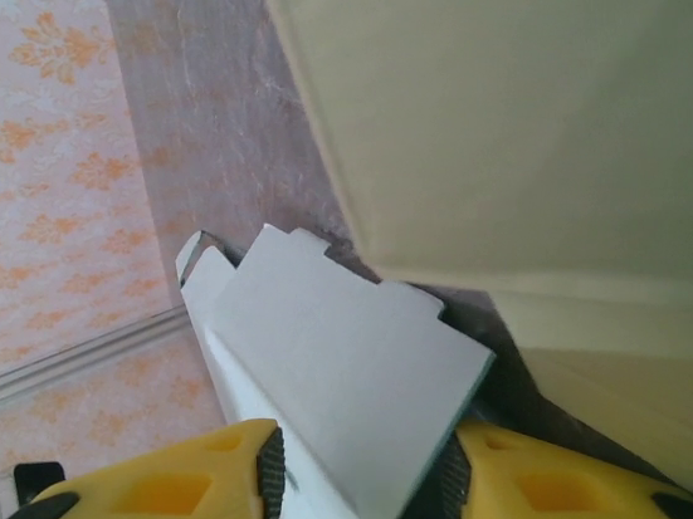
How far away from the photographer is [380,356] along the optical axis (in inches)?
4.03

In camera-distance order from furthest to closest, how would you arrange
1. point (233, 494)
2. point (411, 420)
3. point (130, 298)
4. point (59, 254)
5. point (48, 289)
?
point (130, 298) > point (48, 289) > point (59, 254) > point (411, 420) > point (233, 494)

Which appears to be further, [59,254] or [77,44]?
[59,254]

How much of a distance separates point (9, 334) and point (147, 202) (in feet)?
0.990

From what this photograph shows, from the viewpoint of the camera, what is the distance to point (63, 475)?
0.960ft

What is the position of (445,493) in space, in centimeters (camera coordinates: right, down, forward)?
(2.0, 4.6, 9.6)

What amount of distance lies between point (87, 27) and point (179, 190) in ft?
0.429

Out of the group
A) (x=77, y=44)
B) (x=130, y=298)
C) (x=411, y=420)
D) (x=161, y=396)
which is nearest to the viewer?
(x=411, y=420)

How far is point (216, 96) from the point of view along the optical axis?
0.595 feet

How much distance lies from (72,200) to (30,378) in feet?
1.390

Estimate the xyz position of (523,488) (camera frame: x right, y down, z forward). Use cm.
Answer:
(2.5, 3.2, 6.7)

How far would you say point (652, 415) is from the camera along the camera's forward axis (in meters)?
0.061

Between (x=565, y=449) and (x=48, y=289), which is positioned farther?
(x=48, y=289)

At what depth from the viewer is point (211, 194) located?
0.246m

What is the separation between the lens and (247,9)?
0.130 m

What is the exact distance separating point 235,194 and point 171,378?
70.1 cm

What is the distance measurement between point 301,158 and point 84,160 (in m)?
0.387

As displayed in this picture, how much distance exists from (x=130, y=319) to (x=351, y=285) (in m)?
0.764

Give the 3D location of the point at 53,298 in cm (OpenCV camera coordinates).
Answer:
(-37.0, 4.9, 62.9)

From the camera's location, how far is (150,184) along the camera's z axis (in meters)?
0.462

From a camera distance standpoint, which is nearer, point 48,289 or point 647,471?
point 647,471

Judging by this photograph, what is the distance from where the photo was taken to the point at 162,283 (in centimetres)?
73.5

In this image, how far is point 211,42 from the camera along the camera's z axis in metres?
0.165
